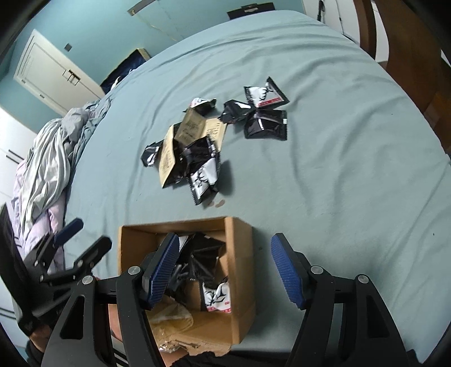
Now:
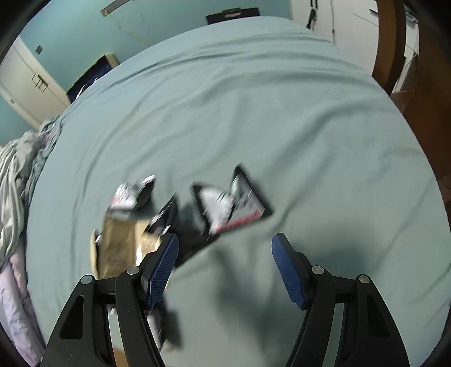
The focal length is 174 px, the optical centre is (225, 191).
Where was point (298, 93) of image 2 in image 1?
[300, 54]
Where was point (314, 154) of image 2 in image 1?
[310, 79]
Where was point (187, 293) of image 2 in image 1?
[241, 147]
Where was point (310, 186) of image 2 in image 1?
[309, 90]
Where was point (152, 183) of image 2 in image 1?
[214, 100]
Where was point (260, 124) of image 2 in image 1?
[278, 69]
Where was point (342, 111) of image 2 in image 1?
[329, 61]
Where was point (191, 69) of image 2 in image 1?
[230, 48]
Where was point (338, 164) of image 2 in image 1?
[325, 82]
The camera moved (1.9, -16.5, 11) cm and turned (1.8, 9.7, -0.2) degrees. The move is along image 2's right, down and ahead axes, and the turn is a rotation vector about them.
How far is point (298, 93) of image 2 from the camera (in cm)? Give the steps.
In image 1: (300, 54)
Lens distortion: too large to triangulate
Depth ≈ 20.9 cm
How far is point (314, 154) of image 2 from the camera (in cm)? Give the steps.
In image 1: (310, 79)
Lens distortion: too large to triangulate
Depth ≈ 17.3 cm
